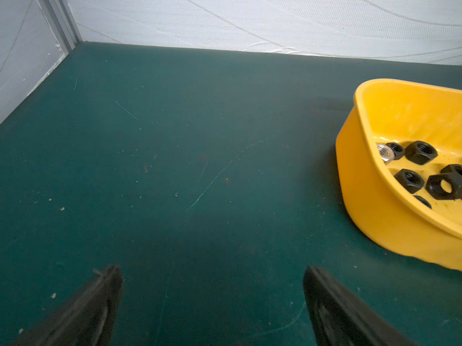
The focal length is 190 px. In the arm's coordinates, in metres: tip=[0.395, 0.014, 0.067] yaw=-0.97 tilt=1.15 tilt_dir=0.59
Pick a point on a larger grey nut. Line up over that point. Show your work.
Larger grey nut: at (421, 153)
Spot straight below the gripper: (210, 296)
Offset right in the image ~ 0.227 m
Offset up in the image ~ 0.123 m
Image right, in the arm's axes = (cos(yaw), sin(yaw)) = (cos(-0.97), sin(-0.97)) = (0.565, -0.825)
Image up, in the arm's axes = (-sin(yaw), cos(yaw)) = (0.825, 0.565)
Move = offset right * image right + offset up * image up = 0.227 * (0.565, -0.825) + 0.123 * (0.825, 0.565) = (0.230, -0.118) m
Goal = tip + move = (0.395, 0.014) + (0.230, -0.118) = (0.625, -0.104) m
Length of the move = sqrt(0.230**2 + (-0.118)**2) = 0.259 m
Lined up before the move (within 0.02 m)? 0.259 >= 0.02, so no
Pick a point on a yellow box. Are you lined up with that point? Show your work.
Yellow box: at (403, 112)
Spot straight below the gripper: (210, 296)
Offset right in the image ~ 0.212 m
Offset up in the image ~ 0.159 m
Image right, in the arm's axes = (cos(yaw), sin(yaw)) = (cos(-0.97), sin(-0.97)) = (0.565, -0.825)
Image up, in the arm's axes = (-sin(yaw), cos(yaw)) = (0.825, 0.565)
Move = offset right * image right + offset up * image up = 0.212 * (0.565, -0.825) + 0.159 * (0.825, 0.565) = (0.251, -0.085) m
Goal = tip + move = (0.395, 0.014) + (0.251, -0.085) = (0.646, -0.071) m
Length of the move = sqrt(0.251**2 + (-0.085)**2) = 0.265 m
Lined up (within 0.02 m)? 0.265 >= 0.02, so no
